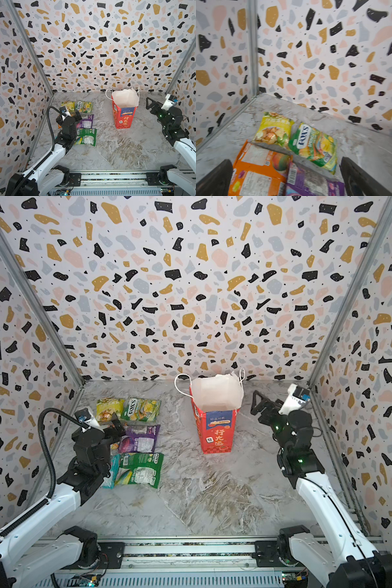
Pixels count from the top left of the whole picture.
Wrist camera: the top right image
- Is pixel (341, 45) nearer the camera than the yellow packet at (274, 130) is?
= No.
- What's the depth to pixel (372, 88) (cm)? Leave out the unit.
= 45.4
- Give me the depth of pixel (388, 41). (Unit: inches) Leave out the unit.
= 14.9
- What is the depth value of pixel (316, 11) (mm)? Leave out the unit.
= 380
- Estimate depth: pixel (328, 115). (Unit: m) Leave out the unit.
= 0.544
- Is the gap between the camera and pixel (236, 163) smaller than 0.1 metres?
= No.
